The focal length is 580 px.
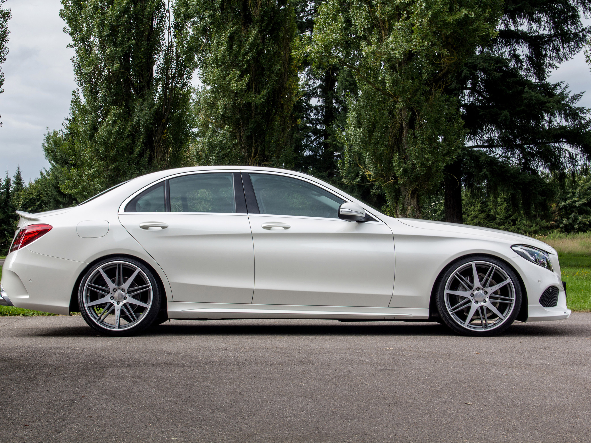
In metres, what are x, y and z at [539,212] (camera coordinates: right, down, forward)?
(9.23, -0.35, 22.28)

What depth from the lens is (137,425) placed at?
293cm

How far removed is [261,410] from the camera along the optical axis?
319 centimetres

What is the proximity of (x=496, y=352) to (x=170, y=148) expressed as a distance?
557 inches

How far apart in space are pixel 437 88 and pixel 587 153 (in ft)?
29.5

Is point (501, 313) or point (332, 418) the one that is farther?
point (501, 313)

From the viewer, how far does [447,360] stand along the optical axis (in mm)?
4455

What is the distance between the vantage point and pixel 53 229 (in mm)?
5442

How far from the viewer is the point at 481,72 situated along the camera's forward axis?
21515 mm

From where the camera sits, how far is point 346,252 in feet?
18.0

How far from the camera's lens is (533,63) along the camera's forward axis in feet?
75.7

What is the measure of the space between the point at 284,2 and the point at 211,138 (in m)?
4.68

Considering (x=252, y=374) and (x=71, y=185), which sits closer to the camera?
(x=252, y=374)

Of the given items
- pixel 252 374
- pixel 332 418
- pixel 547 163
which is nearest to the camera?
pixel 332 418

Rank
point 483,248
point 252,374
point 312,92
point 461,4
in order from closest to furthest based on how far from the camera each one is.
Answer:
point 252,374
point 483,248
point 461,4
point 312,92

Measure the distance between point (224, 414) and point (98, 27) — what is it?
597 inches

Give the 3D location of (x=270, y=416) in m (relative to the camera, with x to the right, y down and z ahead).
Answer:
(-0.13, 1.04, 3.10)

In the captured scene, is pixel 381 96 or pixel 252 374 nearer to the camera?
pixel 252 374

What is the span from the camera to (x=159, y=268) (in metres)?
5.40

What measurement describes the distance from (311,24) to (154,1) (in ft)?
45.4

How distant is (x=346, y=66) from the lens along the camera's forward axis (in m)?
16.1

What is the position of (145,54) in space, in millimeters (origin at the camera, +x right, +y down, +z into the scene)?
(-4362, -4861, 16821)

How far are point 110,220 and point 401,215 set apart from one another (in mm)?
11806
